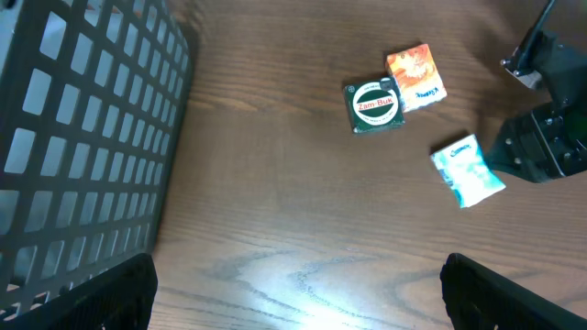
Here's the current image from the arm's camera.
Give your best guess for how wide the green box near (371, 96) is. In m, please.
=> Approximately 0.07 m.
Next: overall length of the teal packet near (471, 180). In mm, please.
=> Approximately 74 mm.
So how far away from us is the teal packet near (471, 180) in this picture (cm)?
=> Approximately 36 cm.
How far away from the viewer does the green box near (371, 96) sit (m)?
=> Approximately 0.37 m.
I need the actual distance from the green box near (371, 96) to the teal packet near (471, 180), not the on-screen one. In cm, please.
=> Approximately 16 cm.
